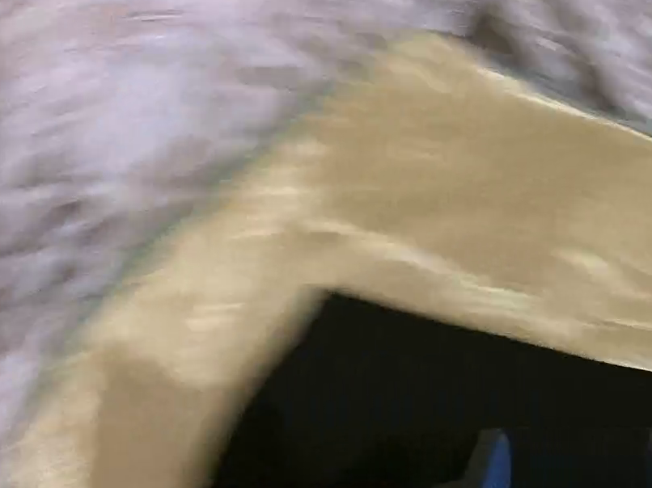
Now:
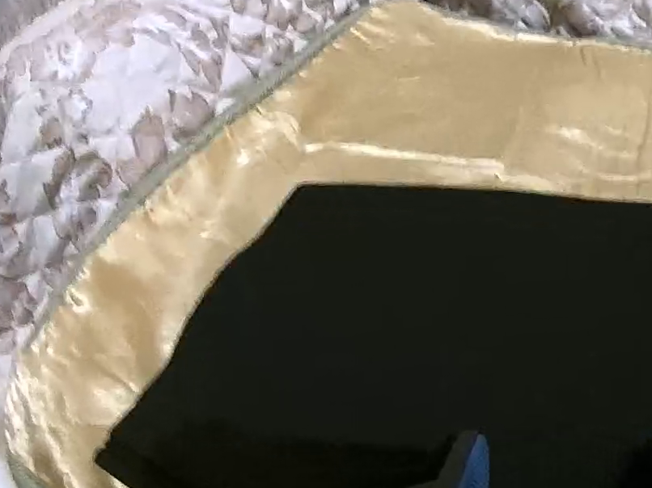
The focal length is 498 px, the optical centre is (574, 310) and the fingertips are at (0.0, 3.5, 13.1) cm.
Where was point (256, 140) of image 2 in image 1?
[268, 210]
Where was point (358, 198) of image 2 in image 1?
[372, 318]
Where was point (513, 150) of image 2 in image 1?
[531, 275]
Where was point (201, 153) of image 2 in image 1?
[207, 215]
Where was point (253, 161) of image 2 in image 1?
[263, 239]
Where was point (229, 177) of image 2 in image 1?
[235, 258]
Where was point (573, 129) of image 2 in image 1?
[593, 255]
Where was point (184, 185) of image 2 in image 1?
[186, 260]
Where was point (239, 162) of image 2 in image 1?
[247, 239]
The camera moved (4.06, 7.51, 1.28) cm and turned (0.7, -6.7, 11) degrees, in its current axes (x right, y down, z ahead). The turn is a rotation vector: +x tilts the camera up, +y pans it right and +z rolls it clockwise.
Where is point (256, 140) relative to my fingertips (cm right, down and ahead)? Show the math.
In image 1: (268, 210)
Lens distortion: too large to triangulate
Depth by eye ≈ 23.5 cm
Right of the camera ≈ -18.5 cm
Down from the camera ≈ -9.9 cm
From the fingertips = (right, down, depth) - fingertips = (-18.5, -9.9, 23.5) - (0.0, 3.5, 13.1) = (-18.5, -13.4, 10.4) cm
Would the fingertips close on that exact spot? no
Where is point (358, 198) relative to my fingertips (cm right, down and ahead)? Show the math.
In image 1: (372, 318)
Lens distortion: too large to triangulate
Depth by eye ≈ 21.5 cm
Right of the camera ≈ -10.2 cm
Down from the camera ≈ -5.3 cm
From the fingertips = (right, down, depth) - fingertips = (-10.2, -5.3, 21.5) - (0.0, 3.5, 13.1) = (-10.2, -8.8, 8.4) cm
Would the fingertips close on that exact spot? no
